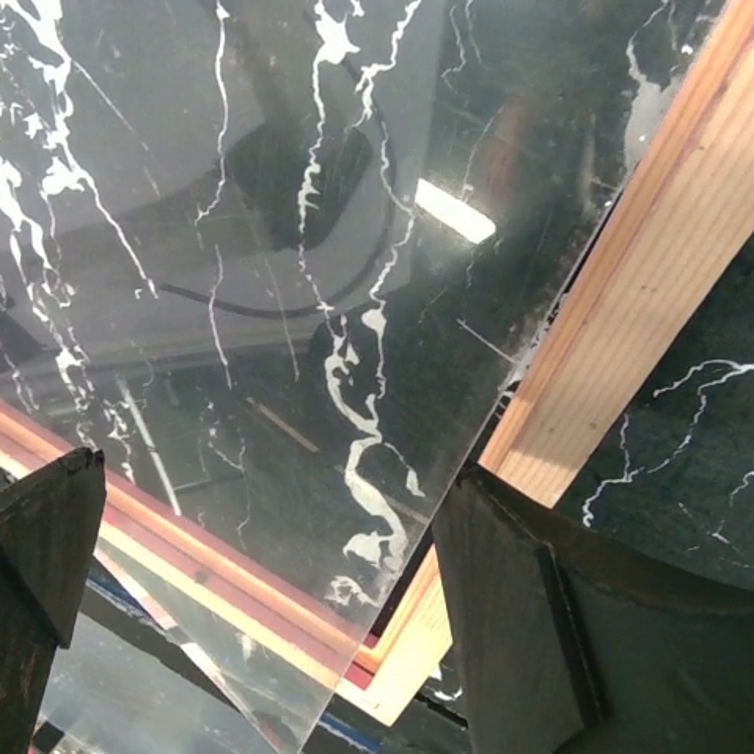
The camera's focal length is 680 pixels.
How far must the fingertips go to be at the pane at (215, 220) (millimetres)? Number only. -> 78
